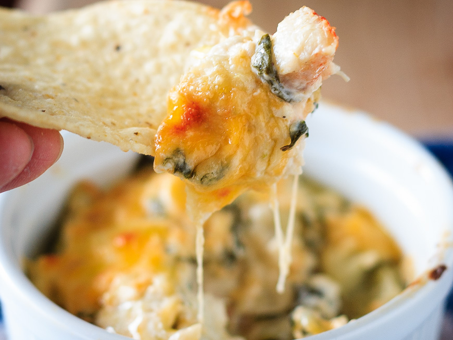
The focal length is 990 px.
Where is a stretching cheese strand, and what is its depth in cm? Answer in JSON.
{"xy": [199, 269], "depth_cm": 20.0}
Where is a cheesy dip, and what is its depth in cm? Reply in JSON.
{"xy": [241, 263], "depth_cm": 23.3}
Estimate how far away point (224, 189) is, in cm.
18.2
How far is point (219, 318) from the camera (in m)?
0.211
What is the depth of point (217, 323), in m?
0.210
